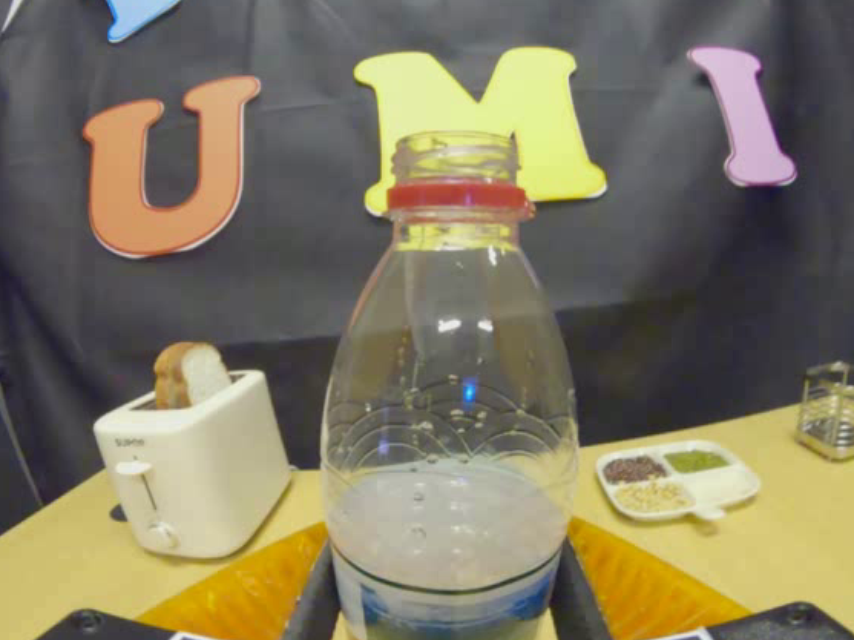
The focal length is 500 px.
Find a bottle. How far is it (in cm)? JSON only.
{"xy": [449, 399], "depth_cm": 9.6}
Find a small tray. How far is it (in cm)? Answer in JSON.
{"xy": [722, 487], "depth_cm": 42.4}
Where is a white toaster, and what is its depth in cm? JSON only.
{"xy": [198, 464], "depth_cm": 37.4}
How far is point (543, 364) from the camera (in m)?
0.104
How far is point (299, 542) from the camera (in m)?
0.131
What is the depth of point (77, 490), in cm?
52.4
